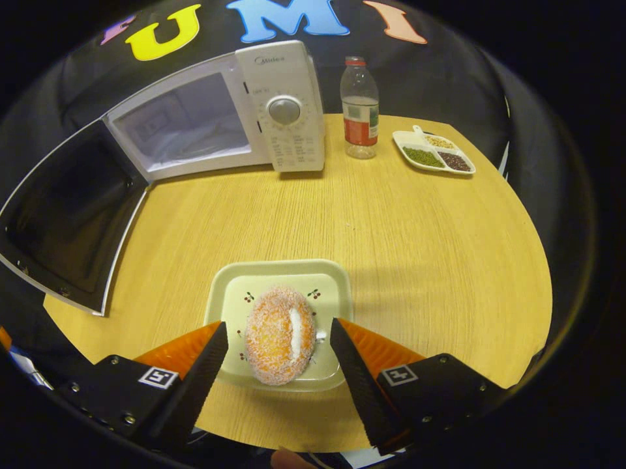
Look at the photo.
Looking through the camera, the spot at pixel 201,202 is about 31.7 cm away.
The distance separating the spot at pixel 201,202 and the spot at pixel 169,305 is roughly 20.3 cm.
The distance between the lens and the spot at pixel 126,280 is 22.6 cm.
